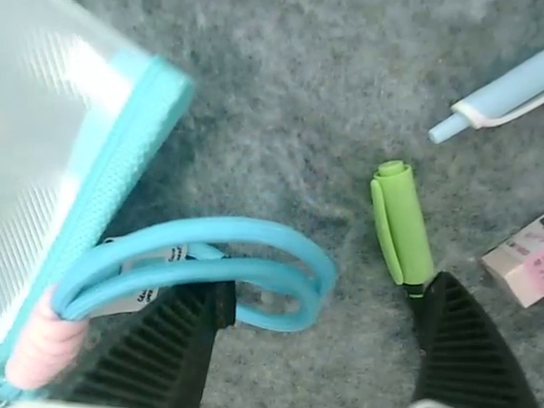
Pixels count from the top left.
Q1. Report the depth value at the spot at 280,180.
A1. Roughly 14.1 cm from the viewpoint.

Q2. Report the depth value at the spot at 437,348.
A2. Roughly 9.6 cm from the viewpoint.

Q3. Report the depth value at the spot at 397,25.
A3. Roughly 13.0 cm from the viewpoint.

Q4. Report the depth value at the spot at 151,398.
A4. Roughly 8.1 cm from the viewpoint.

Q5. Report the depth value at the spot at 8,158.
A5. Roughly 12.4 cm from the viewpoint.

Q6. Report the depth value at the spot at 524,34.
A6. Roughly 13.2 cm from the viewpoint.

